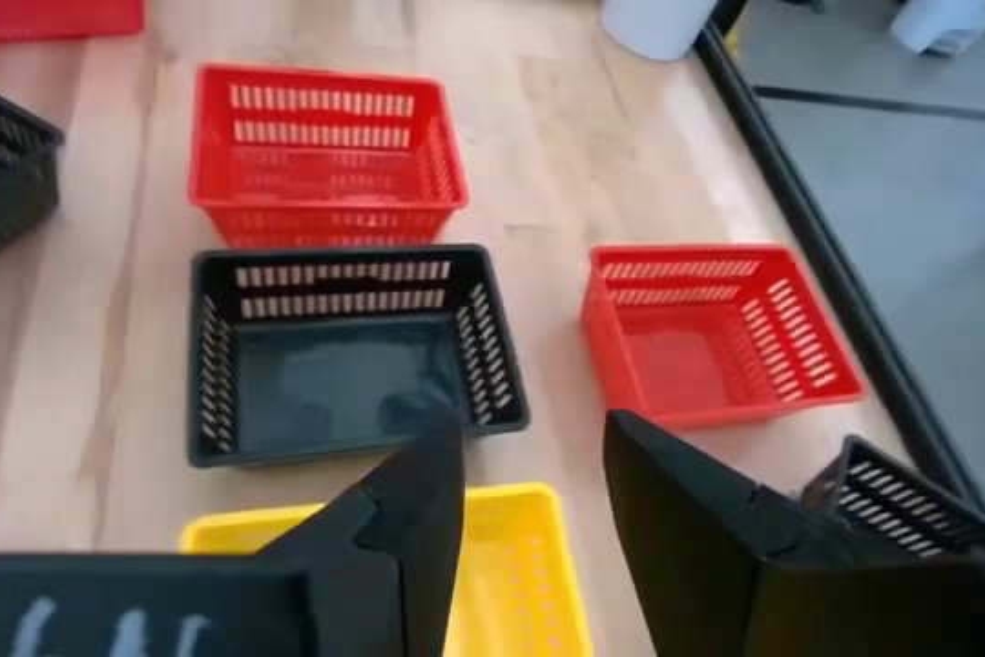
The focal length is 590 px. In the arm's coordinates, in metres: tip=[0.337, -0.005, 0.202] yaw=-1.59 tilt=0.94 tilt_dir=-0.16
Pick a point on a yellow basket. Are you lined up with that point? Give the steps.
Yellow basket: at (517, 610)
Going straight down, the gripper lands at: (416, 599)
Gap right in the picture ≈ 0.046 m
Gap up in the picture ≈ -0.005 m
Picture right, in the arm's axes = (cos(yaw), sin(yaw)) = (cos(-1.59), sin(-1.59)) = (-0.019, -1.000)
Picture up, in the arm's axes = (-sin(yaw), cos(yaw)) = (1.000, -0.019)
Move = gap right × picture right + gap up × picture up = 0.046 × (-0.019, -1.000) + (-0.005) × (1.000, -0.019) = (-0.006, -0.046) m
Target = tip + move = (0.337, -0.005) + (-0.006, -0.046) = (0.331, -0.051) m
Length of the move = √((-0.006)² + (-0.046)²) = 0.046 m
Lined up (within 0.02 m)? 0.046 ≥ 0.02, so no
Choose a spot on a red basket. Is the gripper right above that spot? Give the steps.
Red basket: at (325, 166)
Going straight down, the gripper lands at: (416, 599)
Gap right in the picture ≈ -0.080 m
Gap up in the picture ≈ 0.269 m
Picture right, in the arm's axes = (cos(yaw), sin(yaw)) = (cos(-1.59), sin(-1.59)) = (-0.019, -1.000)
Picture up, in the arm's axes = (-sin(yaw), cos(yaw)) = (1.000, -0.019)
Move = gap right × picture right + gap up × picture up = -0.080 × (-0.019, -1.000) + 0.269 × (1.000, -0.019) = (0.271, 0.075) m
Target = tip + move = (0.337, -0.005) + (0.271, 0.075) = (0.608, 0.070) m
Length of the move = √(0.271² + 0.075²) = 0.281 m
Lined up (within 0.02 m)? 0.281 ≥ 0.02, so no
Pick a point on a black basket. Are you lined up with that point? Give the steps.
Black basket: at (351, 340)
Going straight down, the gripper lands at: (416, 599)
Gap right in the picture ≈ -0.047 m
Gap up in the picture ≈ 0.136 m
Picture right, in the arm's axes = (cos(yaw), sin(yaw)) = (cos(-1.59), sin(-1.59)) = (-0.019, -1.000)
Picture up, in the arm's axes = (-sin(yaw), cos(yaw)) = (1.000, -0.019)
Move = gap right × picture right + gap up × picture up = -0.047 × (-0.019, -1.000) + 0.136 × (1.000, -0.019) = (0.137, 0.044) m
Target = tip + move = (0.337, -0.005) + (0.137, 0.044) = (0.474, 0.039) m
Length of the move = √(0.137² + 0.044²) = 0.144 m
Lined up (within 0.02 m)? 0.144 ≥ 0.02, so no
